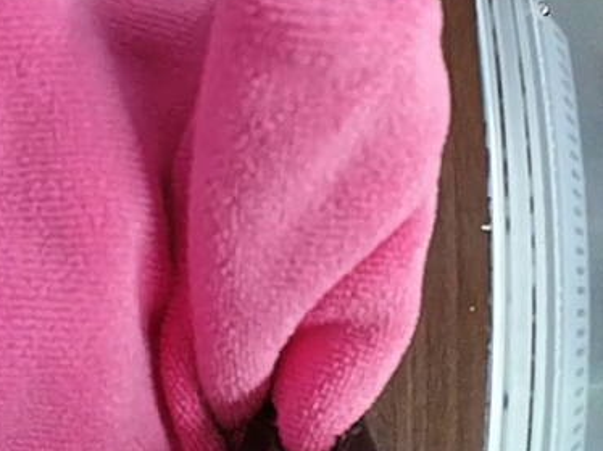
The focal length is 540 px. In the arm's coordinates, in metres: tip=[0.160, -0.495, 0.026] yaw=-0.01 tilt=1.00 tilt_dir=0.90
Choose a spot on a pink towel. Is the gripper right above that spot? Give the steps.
Pink towel: at (99, 205)
Where the gripper would land: (242, 414)
Error right in the picture ≈ -0.044 m
Error up in the picture ≈ 0.037 m
Picture right, in the arm's axes = (cos(yaw), sin(yaw)) = (cos(-0.01), sin(-0.01)) = (1.000, -0.010)
Picture up, in the arm's axes = (-sin(yaw), cos(yaw)) = (0.010, 1.000)
Move = error right × picture right + error up × picture up = -0.044 × (1.000, -0.010) + 0.037 × (0.010, 1.000) = (-0.044, 0.037) m
Goal = tip + move = (0.160, -0.495) + (-0.044, 0.037) = (0.116, -0.458) m
Distance to move = √((-0.044)² + 0.037²) = 0.057 m
Lined up (within 0.02 m)? 0.057 ≥ 0.02, so no
